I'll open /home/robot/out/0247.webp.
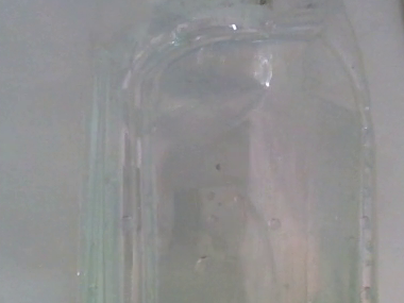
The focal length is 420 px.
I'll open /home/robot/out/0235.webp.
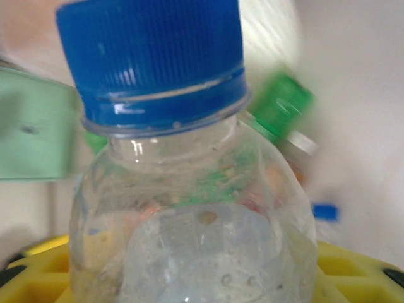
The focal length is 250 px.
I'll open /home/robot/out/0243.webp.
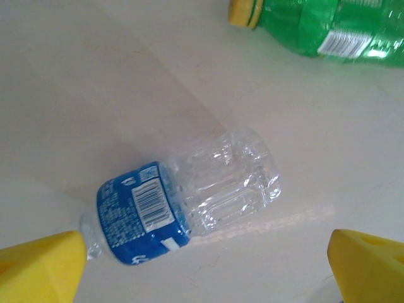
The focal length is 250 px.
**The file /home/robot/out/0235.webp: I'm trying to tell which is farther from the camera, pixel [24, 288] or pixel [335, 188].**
Pixel [335, 188].

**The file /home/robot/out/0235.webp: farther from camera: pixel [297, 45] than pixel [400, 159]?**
Yes.

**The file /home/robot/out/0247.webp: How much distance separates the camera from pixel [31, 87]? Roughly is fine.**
Approx. 135 mm.

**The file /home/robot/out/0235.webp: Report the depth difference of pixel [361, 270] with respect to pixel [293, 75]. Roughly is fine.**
Approx. -298 mm.

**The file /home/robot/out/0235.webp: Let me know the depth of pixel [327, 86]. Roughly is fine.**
Approx. 334 mm.

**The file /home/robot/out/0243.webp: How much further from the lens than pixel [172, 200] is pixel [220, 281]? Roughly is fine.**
Approx. 70 mm.

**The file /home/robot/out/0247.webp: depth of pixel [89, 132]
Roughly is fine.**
Approx. 135 mm.

